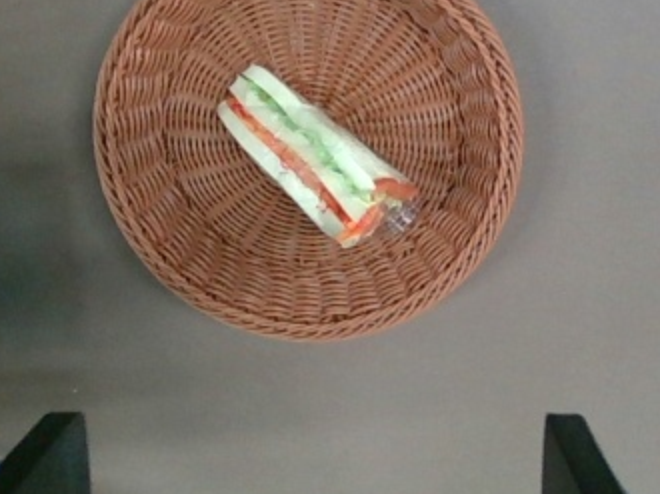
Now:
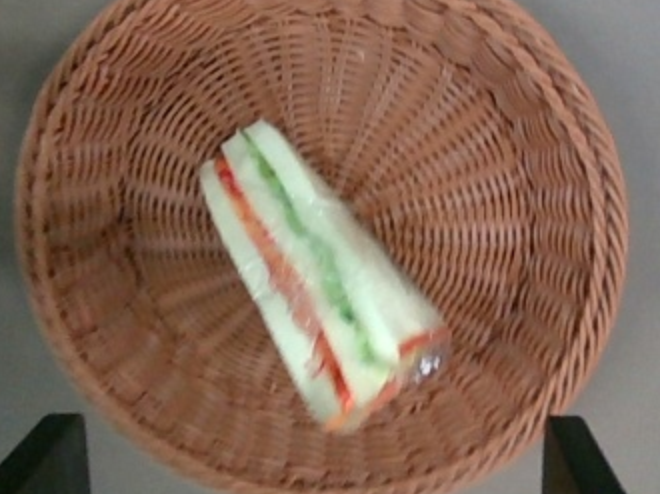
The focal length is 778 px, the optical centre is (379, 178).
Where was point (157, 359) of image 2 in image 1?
[215, 255]
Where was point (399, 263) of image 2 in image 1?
[370, 146]
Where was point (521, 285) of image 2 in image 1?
[460, 146]
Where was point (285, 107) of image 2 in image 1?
[267, 52]
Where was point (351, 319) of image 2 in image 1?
[339, 171]
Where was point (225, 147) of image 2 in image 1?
[231, 88]
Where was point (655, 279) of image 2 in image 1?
[555, 122]
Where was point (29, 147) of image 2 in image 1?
[98, 114]
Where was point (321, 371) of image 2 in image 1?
[327, 209]
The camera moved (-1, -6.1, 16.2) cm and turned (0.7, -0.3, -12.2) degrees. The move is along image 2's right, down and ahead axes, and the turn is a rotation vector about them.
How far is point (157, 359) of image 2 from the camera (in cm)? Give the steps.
Same point in image 1: (215, 255)
Lens distortion: small
With the camera's turn undone = (215, 255) rotated by (-0.7, 0.3, 12.2) degrees = (205, 228)
Disparity in y = 228 - 359 = -131 px
Pixels from centre = 228 - 178 = 50 px
Depth = (focal length * move down - pixels from centre * move ahead) / disparity = (778 * (-6.1) - 50 * 16.2) / (-131) = (-4745.8 - 810) / (-131) = -5555.8 / (-131) = 42.4 cm
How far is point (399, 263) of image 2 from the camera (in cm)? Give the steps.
Same point in image 1: (370, 146)
Lens distortion: small
With the camera's turn undone = (370, 146) rotated by (-0.7, 0.3, 12.2) degrees = (380, 155)
Disparity in y = 155 - 263 = -108 px
Pixels from centre = 155 - 178 = -23 px
Depth = (focal length * move down - pixels from centre * move ahead) / disparity = (778 * (-6.1) - (-23) * 16.2) / (-108) = (-4745.8 - (-372.6)) / (-108) = -4373.2 / (-108) = 40.5 cm
